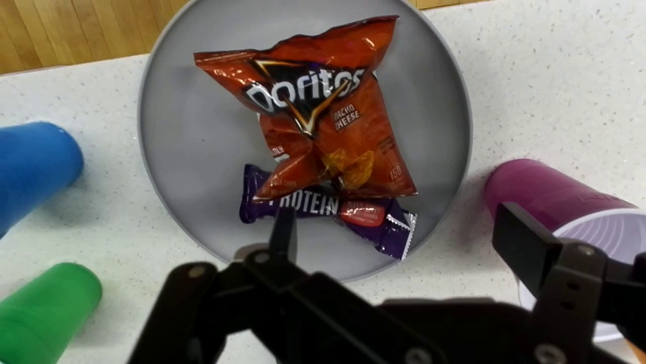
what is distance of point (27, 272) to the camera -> 0.385 m
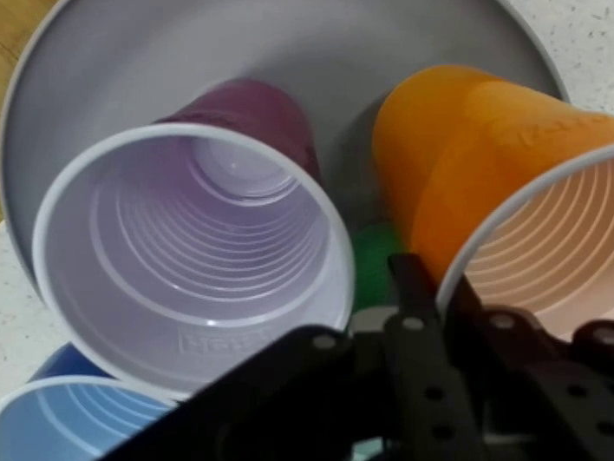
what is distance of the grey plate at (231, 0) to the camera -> 0.258 m
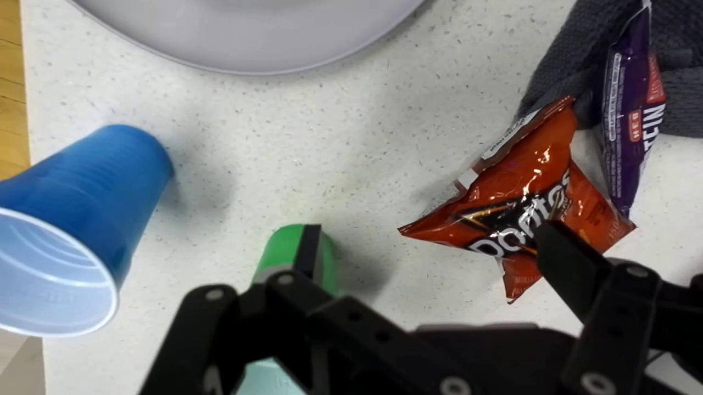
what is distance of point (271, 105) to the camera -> 0.272 m
